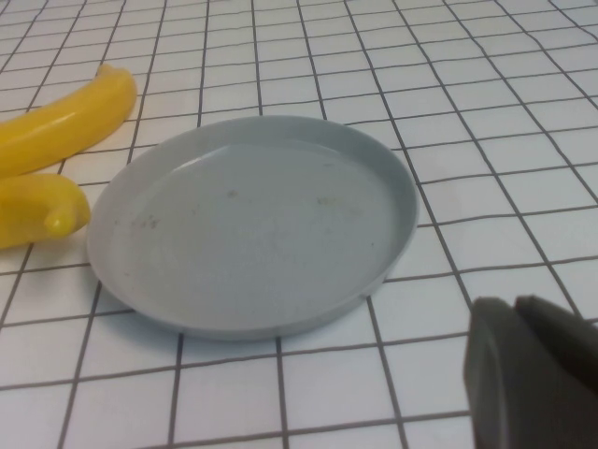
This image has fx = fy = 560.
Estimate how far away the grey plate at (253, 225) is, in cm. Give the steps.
Actual size ≈ 18.2 cm
Opposite edges: (88, 245), (418, 212)
Size in pixels = √((418 − 88)² + (245 − 212)²) = 332 px
Distance from the camera = focal length × actual size / size in pixels = 560 × 18.2 / 332 = 30.7 cm
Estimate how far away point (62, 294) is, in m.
0.305
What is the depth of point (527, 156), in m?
0.367
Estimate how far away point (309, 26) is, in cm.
54.1
